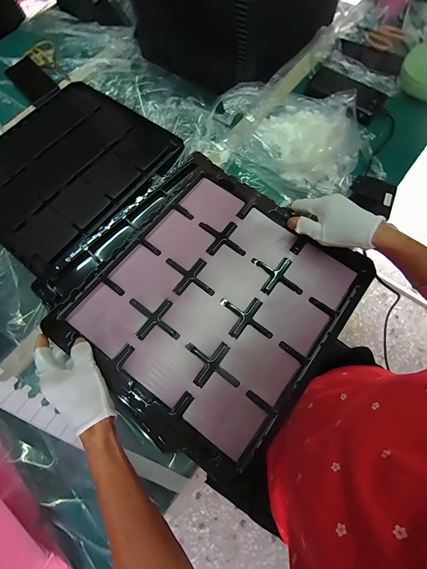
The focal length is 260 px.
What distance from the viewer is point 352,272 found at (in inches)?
15.68

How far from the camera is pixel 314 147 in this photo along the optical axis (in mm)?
472

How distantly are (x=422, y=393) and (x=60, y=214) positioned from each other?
58.9cm

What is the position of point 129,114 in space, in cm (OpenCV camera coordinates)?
(-18.4, -37.0, 56.7)

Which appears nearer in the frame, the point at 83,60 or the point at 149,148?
the point at 149,148

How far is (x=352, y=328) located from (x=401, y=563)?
1.092 m

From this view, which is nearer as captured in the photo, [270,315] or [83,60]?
[270,315]

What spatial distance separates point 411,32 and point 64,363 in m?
0.975

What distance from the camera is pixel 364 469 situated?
23.3 cm

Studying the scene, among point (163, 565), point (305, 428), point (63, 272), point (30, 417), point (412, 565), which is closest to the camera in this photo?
point (412, 565)

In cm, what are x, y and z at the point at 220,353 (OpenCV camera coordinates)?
(1.0, 9.7, 36.5)

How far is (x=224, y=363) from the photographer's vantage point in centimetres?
36.1

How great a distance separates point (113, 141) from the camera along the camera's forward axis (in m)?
0.550

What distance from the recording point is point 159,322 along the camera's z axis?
0.368m

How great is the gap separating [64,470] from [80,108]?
0.683 m

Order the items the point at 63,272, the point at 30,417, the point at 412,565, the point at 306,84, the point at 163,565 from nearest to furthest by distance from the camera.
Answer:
the point at 412,565 < the point at 163,565 < the point at 30,417 < the point at 63,272 < the point at 306,84

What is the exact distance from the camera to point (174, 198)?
0.429 meters

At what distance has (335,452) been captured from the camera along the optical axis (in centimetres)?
27.4

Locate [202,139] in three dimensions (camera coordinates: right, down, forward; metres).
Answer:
(-0.022, -0.295, 0.529)

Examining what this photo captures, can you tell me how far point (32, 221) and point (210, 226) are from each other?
0.341m

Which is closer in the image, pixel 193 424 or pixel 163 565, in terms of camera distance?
pixel 163 565

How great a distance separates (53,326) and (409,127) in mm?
747

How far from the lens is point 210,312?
383mm
